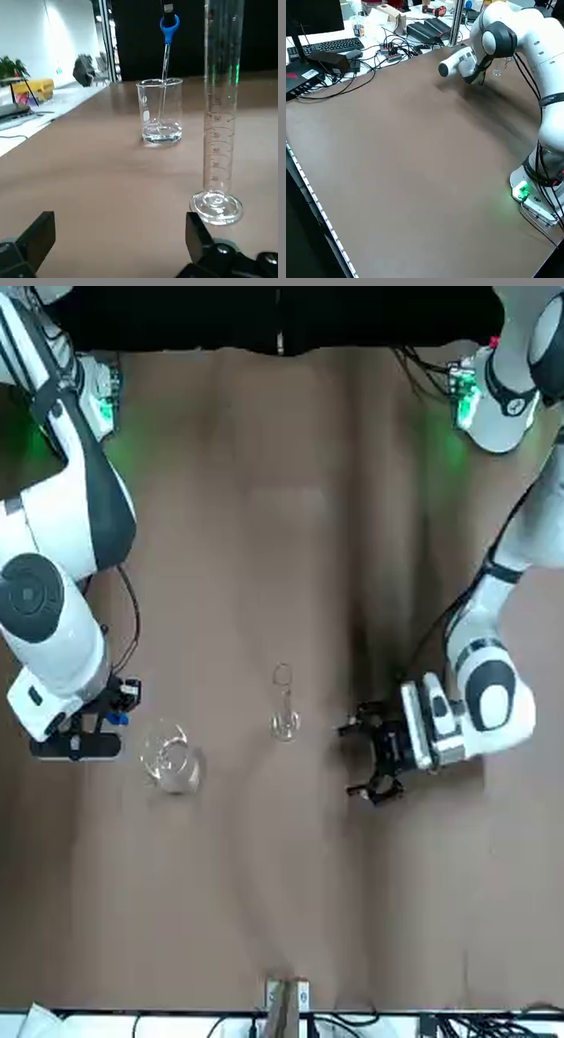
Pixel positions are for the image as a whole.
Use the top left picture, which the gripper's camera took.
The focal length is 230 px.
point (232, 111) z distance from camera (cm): 21.1
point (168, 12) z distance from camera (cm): 42.0
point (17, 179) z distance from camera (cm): 38.5
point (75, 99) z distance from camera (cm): 105.5
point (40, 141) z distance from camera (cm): 55.5
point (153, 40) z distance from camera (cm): 129.6
